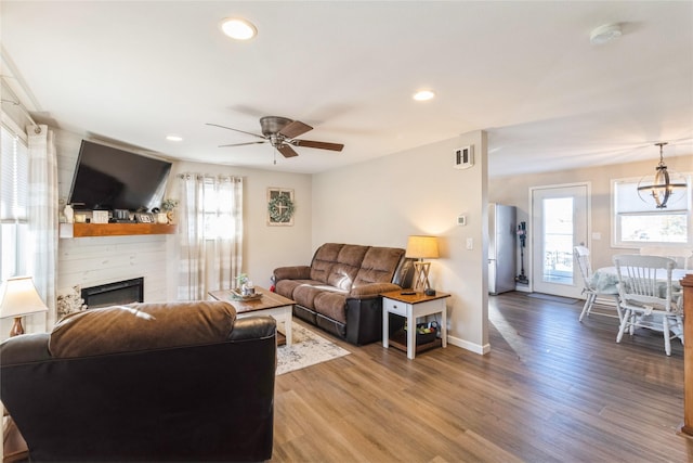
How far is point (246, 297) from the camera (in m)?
3.498
